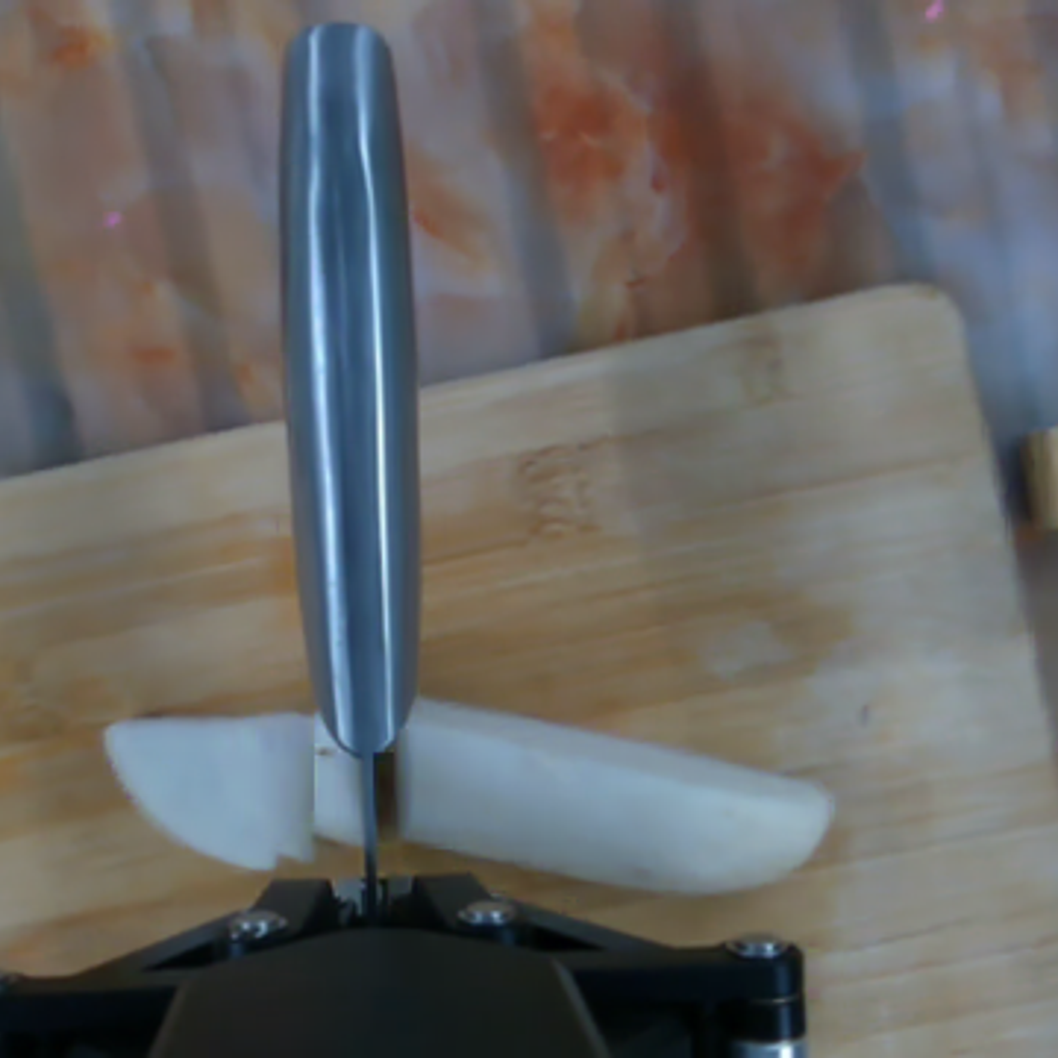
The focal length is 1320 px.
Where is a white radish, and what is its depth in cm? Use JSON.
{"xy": [213, 774], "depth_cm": 28.6}
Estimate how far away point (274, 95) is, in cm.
30.8
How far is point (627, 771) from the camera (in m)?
0.283
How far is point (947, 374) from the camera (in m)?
0.287
